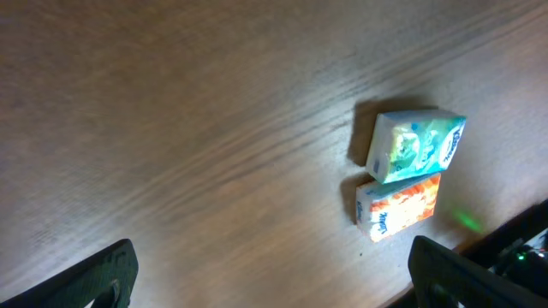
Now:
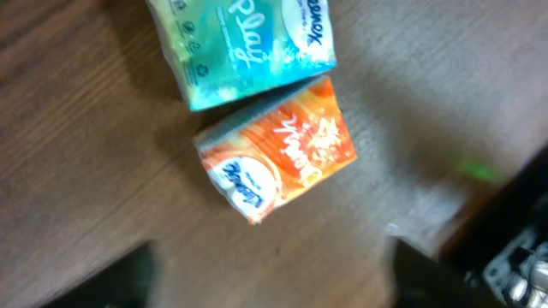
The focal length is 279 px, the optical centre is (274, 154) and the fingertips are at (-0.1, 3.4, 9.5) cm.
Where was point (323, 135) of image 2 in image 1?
[425, 202]
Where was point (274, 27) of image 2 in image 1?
[435, 152]
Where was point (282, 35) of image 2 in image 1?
[436, 156]
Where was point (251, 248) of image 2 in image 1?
[350, 250]
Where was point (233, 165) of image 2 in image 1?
[385, 213]
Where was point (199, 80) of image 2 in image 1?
[395, 172]
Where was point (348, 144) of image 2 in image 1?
[433, 208]
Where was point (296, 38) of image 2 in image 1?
[440, 157]
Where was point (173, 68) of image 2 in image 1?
[383, 162]
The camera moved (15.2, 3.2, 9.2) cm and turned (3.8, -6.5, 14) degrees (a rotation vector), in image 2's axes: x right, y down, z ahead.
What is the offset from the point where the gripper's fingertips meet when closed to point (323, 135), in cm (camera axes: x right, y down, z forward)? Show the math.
In image 1: (425, 202)
Lens distortion: small
Without the rotation = (425, 202) rotated by (-3.8, 6.5, -14) degrees = (481, 180)
Shift in x = 481 - 323 = 158 px
Pixels from centre = 481 - 274 = 207 px
Depth = (focal length * move right - pixels from centre * move ahead) / shift = (279 * 15.2 - 207 * 9.2) / 158 = (4240.8 - 1904.4) / 158 = 2336.4 / 158 = 14.8 cm
Right of the camera = (x - centre x) * depth / focal length = (323 - 274) * 14.8 / 279 = 2.6 cm
Down from the camera = (y - centre y) * depth / focal length = (135 - 154) * 14.8 / 279 = -1.0 cm
Offset = (right, down, depth) - fingertips = (2.6, -1.0, 14.8) - (-0.1, 3.4, 9.5) = (2.7, -4.4, 5.3) cm
Is that point where the fingertips would close? no
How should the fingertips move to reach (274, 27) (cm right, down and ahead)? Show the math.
In image 1: (435, 152)
Lens distortion: small
Without the rotation = (435, 152) rotated by (-3.8, 6.5, -14) degrees = (476, 125)
Shift in x = 476 - 274 = 202 px
Pixels from centre = 476 - 274 = 202 px
Depth = (focal length * move right - pixels from centre * move ahead) / shift = (279 * 15.2 - 202 * 9.2) / 202 = (4240.8 - 1858.4) / 202 = 2382.4 / 202 = 11.8 cm
Right of the camera = (x - centre x) * depth / focal length = (274 - 274) * 11.8 / 279 = 0.0 cm
Down from the camera = (y - centre y) * depth / focal length = (27 - 154) * 11.8 / 279 = -5.4 cm
Offset = (right, down, depth) - fingertips = (0.0, -5.4, 11.8) - (-0.1, 3.4, 9.5) = (0.1, -8.8, 2.3) cm
Is that point where the fingertips would close? no
